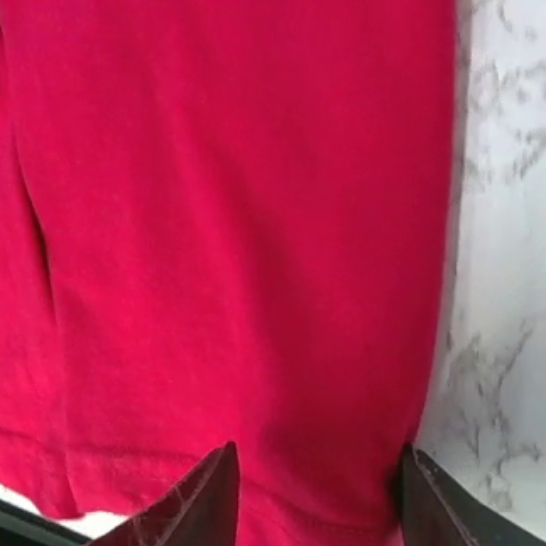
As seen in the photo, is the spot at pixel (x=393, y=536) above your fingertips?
No.
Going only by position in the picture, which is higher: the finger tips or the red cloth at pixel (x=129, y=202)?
The red cloth at pixel (x=129, y=202) is higher in the picture.
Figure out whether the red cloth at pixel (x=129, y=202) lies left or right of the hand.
I'm going with left.
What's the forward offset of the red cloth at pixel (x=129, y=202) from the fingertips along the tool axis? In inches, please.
I'd say 2 in.
